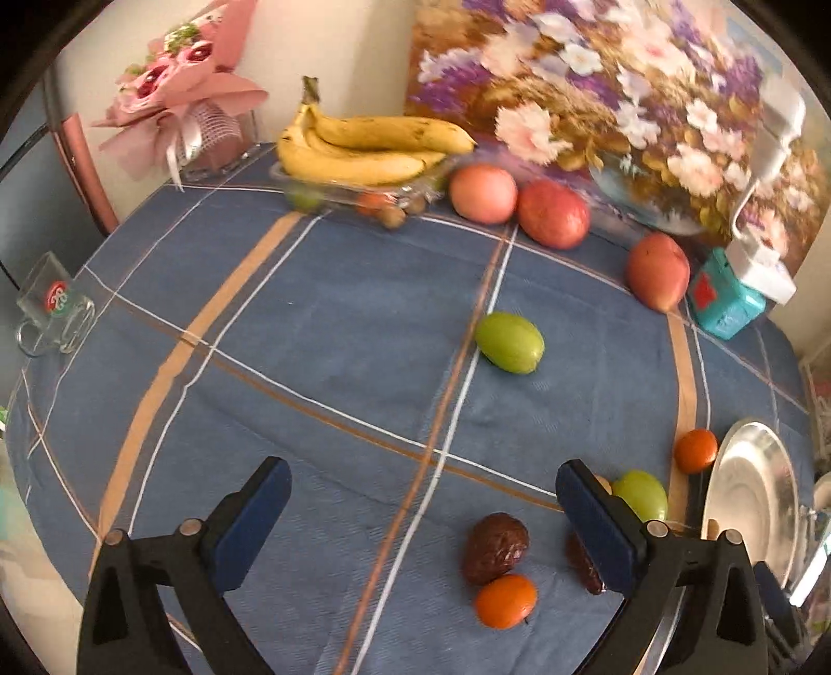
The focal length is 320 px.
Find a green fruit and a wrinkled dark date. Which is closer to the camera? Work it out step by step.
Green fruit: pixel (512, 343), depth ≈ 20.5 cm
Wrinkled dark date: pixel (497, 540), depth ≈ 14.8 cm
Compare the depths: 14.8 < 20.5
Closer: wrinkled dark date
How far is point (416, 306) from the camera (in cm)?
24.7
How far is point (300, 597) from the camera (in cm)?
14.3
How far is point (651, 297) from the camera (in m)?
0.251
